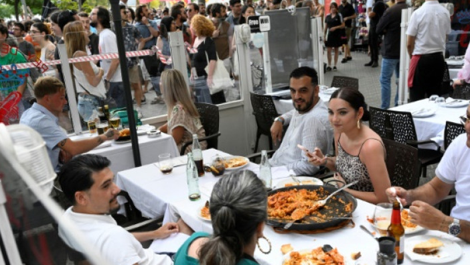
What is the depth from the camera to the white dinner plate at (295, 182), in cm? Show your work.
Edges: (272, 184), (321, 180)
Physical size across the line of sight ≈ 34.9 cm
Size in the image = √((321 - 272)² + (184 - 180)²) = 49 px
Focal length ≈ 450 px
Depth = focal length × physical size / size in the image = 450 × 34.9 / 49 = 320.5 cm
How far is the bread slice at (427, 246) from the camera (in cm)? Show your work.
Edges: (414, 252), (442, 242)
Physical size across the line of sight ≈ 14.4 cm
Size in the image = √((442 - 414)² + (252 - 242)²) = 30 px
Depth = focal length × physical size / size in the image = 450 × 14.4 / 30 = 216.0 cm
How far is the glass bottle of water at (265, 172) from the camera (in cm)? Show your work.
Edges: (263, 150), (267, 189)
Physical size across the line of sight ≈ 28.2 cm
Size in the image = √((267 - 263)² + (189 - 150)²) = 39 px
Depth = focal length × physical size / size in the image = 450 × 28.2 / 39 = 325.4 cm
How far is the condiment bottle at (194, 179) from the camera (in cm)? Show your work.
Edges: (189, 152), (194, 200)
Physical size across the line of sight ≈ 34.8 cm
Size in the image = √((194 - 189)² + (200 - 152)²) = 48 px
Depth = focal length × physical size / size in the image = 450 × 34.8 / 48 = 326.2 cm
